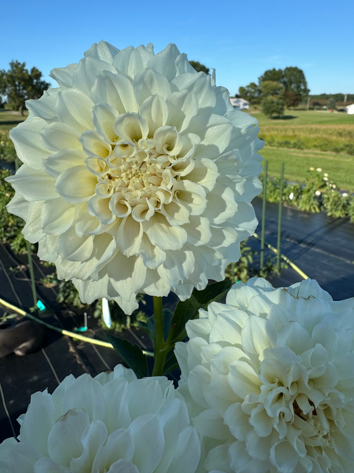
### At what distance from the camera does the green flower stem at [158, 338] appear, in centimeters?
44.6 cm.

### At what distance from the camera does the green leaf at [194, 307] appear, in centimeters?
45.4 cm.

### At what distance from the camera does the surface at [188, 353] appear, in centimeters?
37.2 cm.

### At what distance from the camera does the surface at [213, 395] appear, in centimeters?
34.9 cm.

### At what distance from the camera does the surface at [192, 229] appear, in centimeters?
38.6 cm.

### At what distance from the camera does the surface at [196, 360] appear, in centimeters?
37.0 cm.

